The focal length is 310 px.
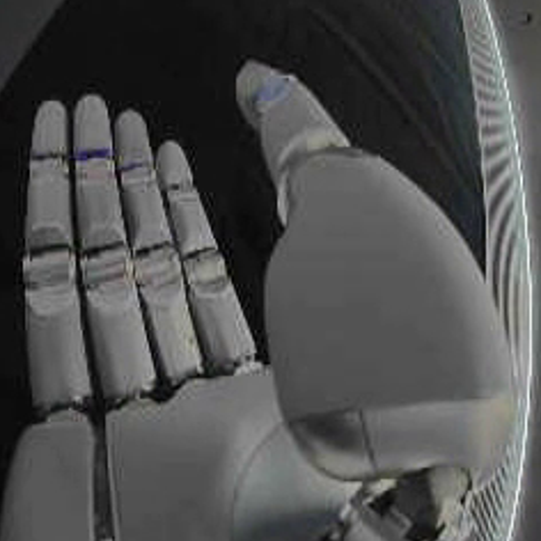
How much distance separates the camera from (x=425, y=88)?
4.015 feet

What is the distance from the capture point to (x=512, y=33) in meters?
1.41

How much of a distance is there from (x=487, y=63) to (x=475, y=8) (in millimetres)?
529

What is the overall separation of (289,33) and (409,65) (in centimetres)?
70.9

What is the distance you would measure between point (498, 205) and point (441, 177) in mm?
565

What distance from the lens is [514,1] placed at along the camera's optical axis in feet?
4.52

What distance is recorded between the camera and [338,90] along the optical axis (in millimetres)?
881

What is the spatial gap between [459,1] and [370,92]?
201.5cm

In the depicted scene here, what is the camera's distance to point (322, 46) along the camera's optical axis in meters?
0.86

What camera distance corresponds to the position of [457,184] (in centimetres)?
129.4

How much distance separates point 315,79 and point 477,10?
6.770ft

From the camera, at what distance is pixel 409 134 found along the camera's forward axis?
1092mm

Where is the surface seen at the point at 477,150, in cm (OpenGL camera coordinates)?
(124.8, 51.7, -152.6)

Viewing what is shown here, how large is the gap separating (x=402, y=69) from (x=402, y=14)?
32.7 centimetres

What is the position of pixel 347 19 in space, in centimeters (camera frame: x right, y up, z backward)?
(29.5, 73.1, -94.9)

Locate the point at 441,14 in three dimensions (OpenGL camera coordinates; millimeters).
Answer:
(1156, 1285, -1527)

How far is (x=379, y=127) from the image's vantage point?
3.226ft

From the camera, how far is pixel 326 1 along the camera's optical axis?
0.89 meters
